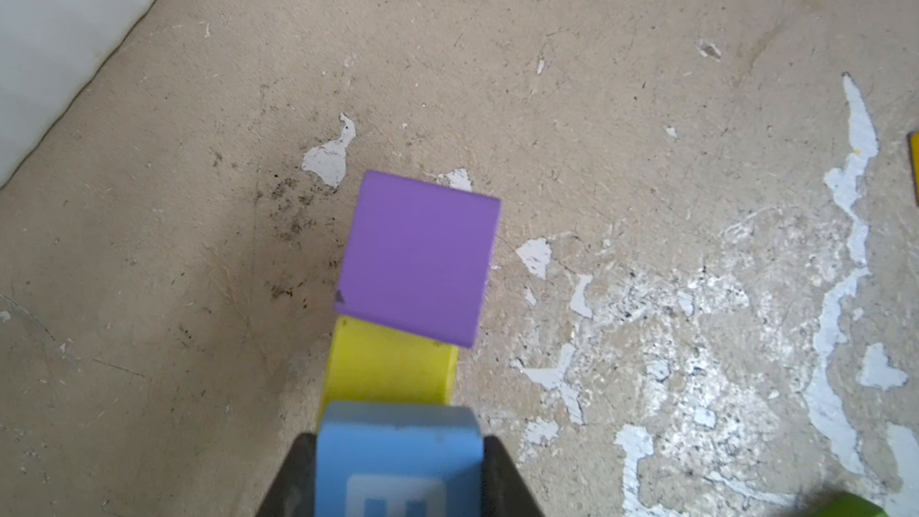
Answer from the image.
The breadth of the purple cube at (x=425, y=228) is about 2.9 centimeters.
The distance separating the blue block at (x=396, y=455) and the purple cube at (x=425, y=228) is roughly 4.0 centimeters.
